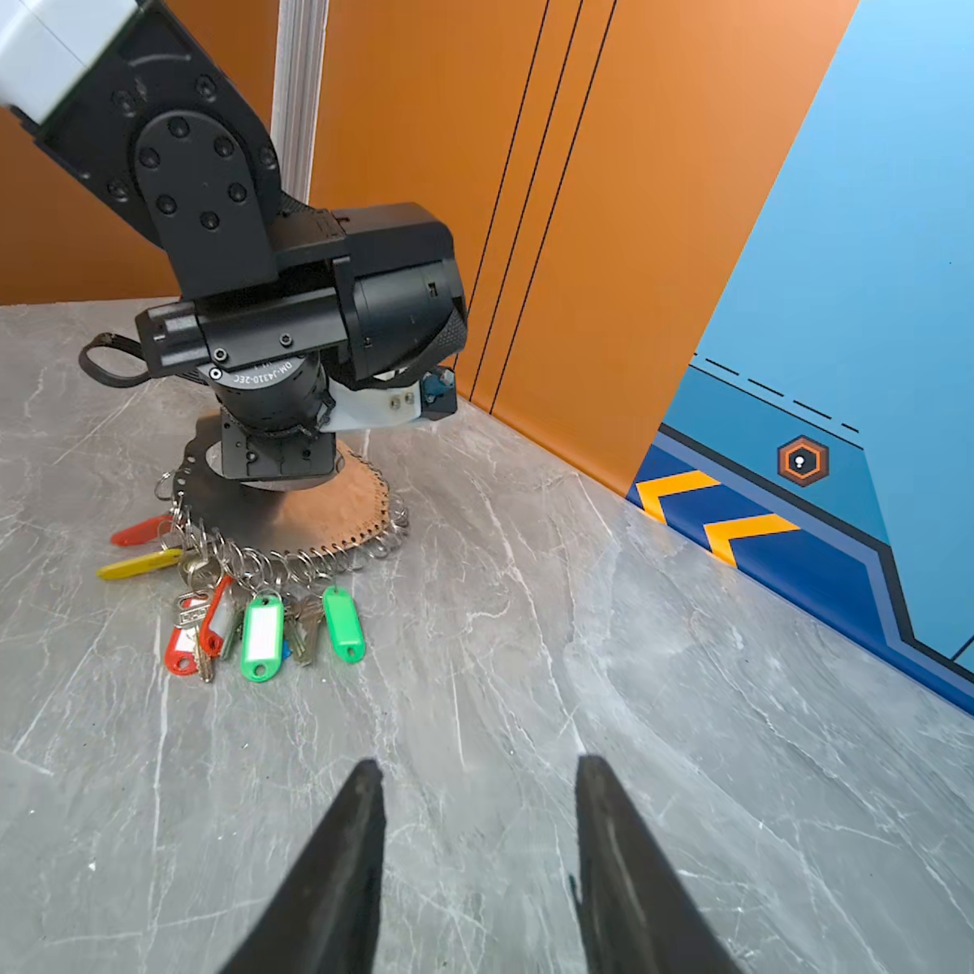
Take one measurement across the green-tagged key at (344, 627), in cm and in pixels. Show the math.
Physical span ≈ 4.7 cm
Edge pixels: (333, 587), (354, 662)
Span in the image = √((354 − 333)² + (662 − 587)²) = 78 px
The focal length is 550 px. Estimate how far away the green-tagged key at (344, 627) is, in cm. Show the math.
Depth = focal length × physical span ÷ span in the image = 550 × 4.7 ÷ 78 = 33.1 cm
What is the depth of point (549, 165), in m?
0.59
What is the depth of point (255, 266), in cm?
21.1
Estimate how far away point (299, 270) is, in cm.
23.9
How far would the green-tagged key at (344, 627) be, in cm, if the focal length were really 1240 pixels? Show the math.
Depth = focal length × physical span ÷ span in the image = 1240 × 4.7 ÷ 78 = 74.7 cm
